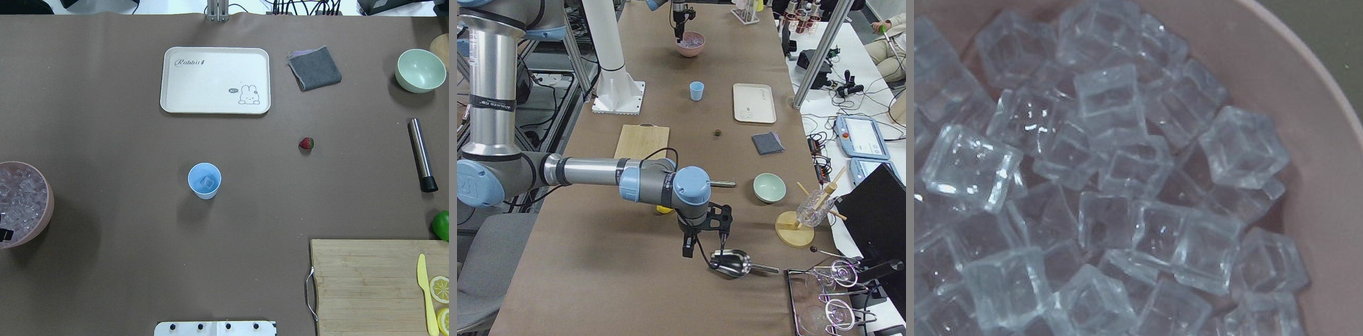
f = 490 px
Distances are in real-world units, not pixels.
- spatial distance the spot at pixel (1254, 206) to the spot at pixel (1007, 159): 4 inches
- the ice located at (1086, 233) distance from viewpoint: 7 inches
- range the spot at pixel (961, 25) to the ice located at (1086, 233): 3 inches
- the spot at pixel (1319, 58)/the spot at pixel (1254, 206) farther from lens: The spot at pixel (1319, 58)
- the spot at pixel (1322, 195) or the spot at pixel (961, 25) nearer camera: The spot at pixel (961, 25)
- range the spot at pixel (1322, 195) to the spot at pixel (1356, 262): 1 inch
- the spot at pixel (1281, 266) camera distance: 8 inches
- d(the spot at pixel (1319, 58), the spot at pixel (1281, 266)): 5 inches
